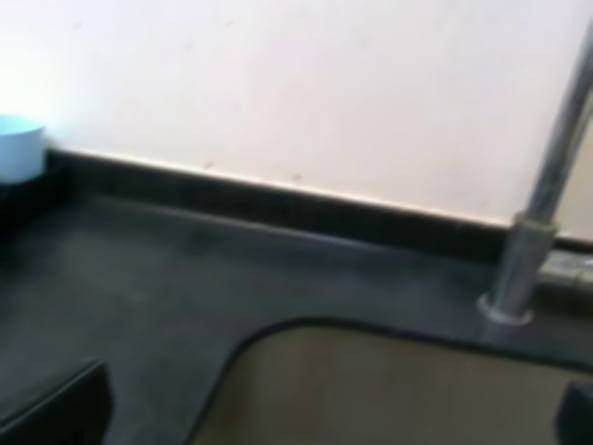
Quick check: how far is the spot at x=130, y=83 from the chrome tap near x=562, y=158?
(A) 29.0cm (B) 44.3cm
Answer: B
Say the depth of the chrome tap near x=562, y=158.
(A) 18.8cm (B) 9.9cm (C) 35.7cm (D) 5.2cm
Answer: C
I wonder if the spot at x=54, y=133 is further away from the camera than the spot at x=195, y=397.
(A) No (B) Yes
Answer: B
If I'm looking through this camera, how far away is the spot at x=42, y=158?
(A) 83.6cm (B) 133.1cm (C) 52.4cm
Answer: C
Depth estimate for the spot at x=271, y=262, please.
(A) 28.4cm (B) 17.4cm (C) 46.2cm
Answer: C
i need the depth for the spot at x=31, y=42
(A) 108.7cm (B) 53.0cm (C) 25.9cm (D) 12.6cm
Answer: B
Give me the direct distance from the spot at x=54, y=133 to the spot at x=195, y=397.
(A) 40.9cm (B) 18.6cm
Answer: A
